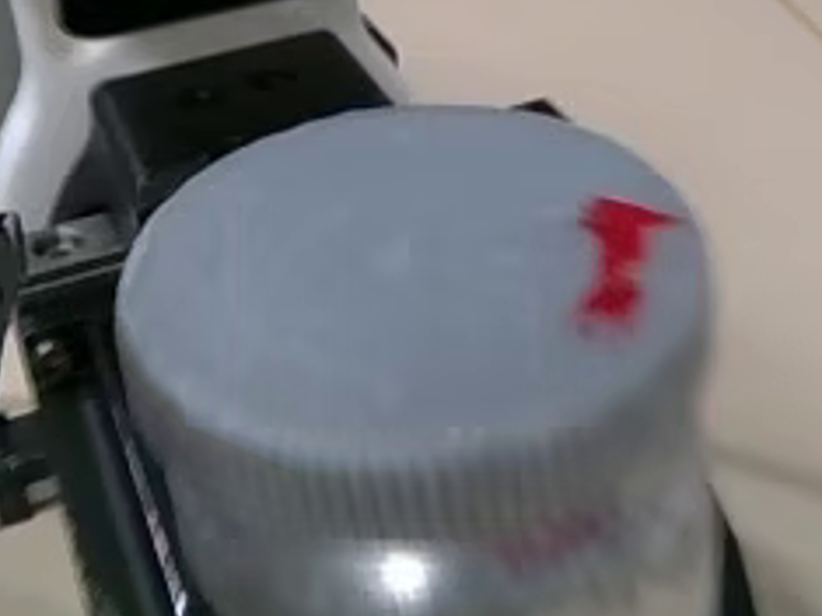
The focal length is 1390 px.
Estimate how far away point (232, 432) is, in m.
0.100
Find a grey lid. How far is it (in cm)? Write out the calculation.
Location: (390, 337)
Opposite edges: (121, 334), (708, 310)
Size in pixels = √((708 − 121)² + (334 − 310)²) = 587 px
Real size ≈ 4.6 cm
Distance from the camera = focal length × real size ÷ size in pixels = 1390 × 4.6 ÷ 587 = 10.9 cm
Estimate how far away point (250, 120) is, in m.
0.175
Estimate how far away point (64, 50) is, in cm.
18.1
